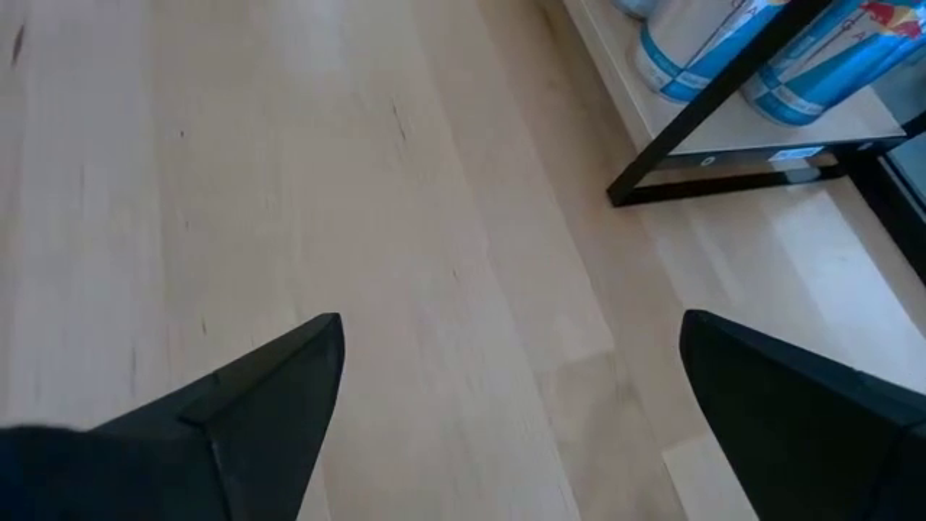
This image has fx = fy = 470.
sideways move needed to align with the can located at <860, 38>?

Something like 168 millimeters to the right.

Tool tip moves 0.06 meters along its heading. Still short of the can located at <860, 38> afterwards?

yes

